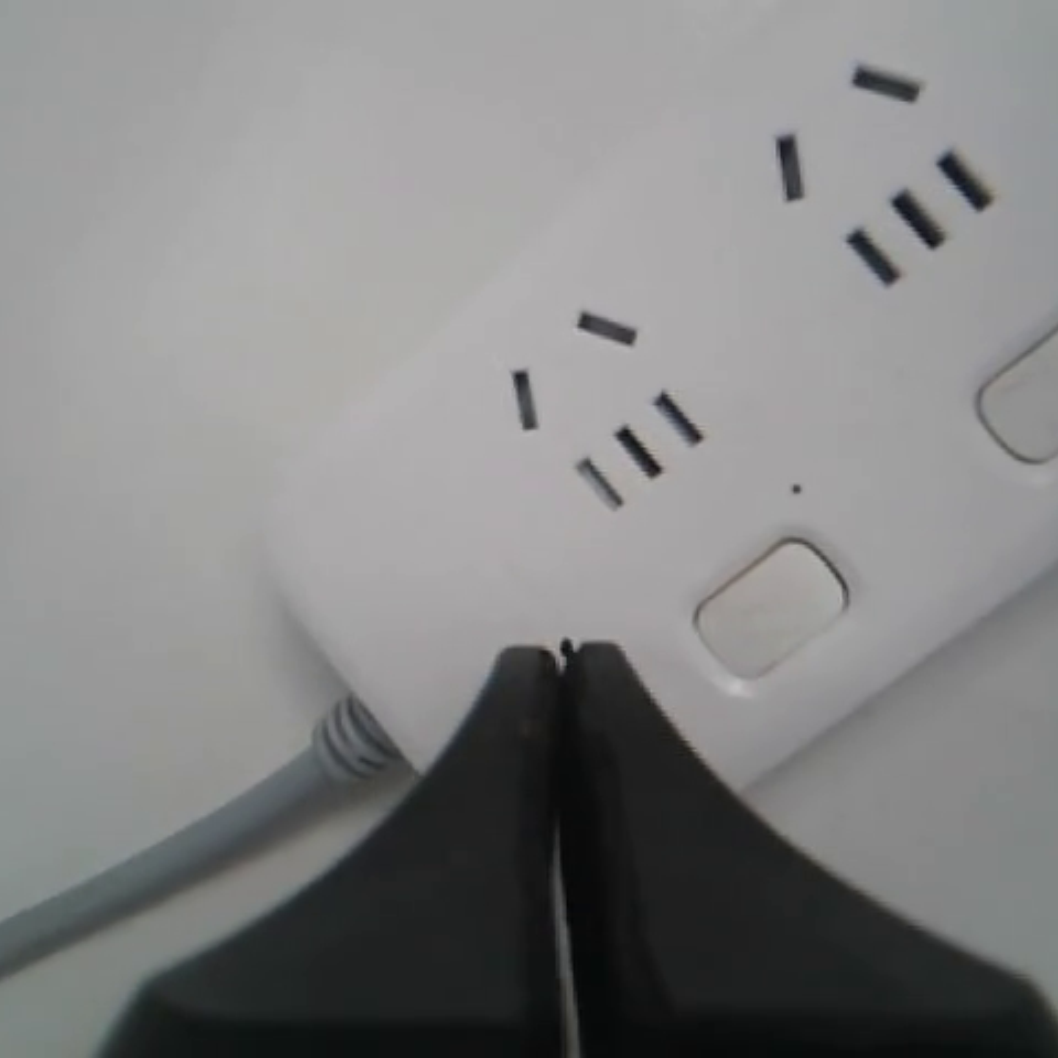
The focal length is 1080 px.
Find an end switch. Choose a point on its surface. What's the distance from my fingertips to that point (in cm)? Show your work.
Where the fingertips would meet: pixel (566, 769), depth ~ 12.0 cm
End switch: pixel (772, 609), depth ~ 12.7 cm
Forward = object depth - fingertip depth = 12.7 - 12.0 = 0.7 cm
Right of the fingertips ~ 2.4 cm
Down from the fingertips ~ -1.7 cm
Total distance = sqrt(forward**2 + right**2 + down**2) = sqrt(0.7**2 + 2.4**2 + (-1.7)**2) = 3.0 cm
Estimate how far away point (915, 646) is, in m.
0.126
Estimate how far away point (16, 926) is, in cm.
17.9
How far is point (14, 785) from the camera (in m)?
0.177
